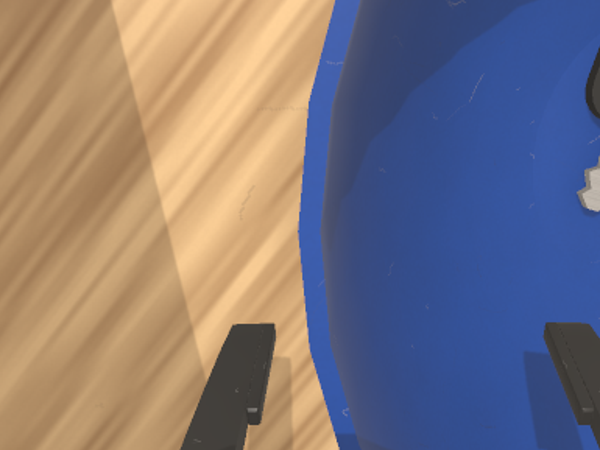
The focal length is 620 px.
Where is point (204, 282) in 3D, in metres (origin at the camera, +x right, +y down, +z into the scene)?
(-0.024, 0.014, 0.159)

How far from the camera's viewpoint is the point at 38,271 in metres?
0.16

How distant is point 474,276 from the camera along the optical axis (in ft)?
0.48

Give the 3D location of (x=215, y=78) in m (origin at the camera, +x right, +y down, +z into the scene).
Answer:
(-0.019, -0.034, 0.147)

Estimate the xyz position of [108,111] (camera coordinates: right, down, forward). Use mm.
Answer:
(-44, -27, 148)

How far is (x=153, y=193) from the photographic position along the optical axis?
0.15 meters

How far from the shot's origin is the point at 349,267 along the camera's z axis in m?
0.11

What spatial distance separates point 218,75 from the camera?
0.15 meters

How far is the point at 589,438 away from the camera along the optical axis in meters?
0.15

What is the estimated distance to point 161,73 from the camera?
0.479ft

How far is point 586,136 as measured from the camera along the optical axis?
0.15m

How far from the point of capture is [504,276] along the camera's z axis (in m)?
0.15
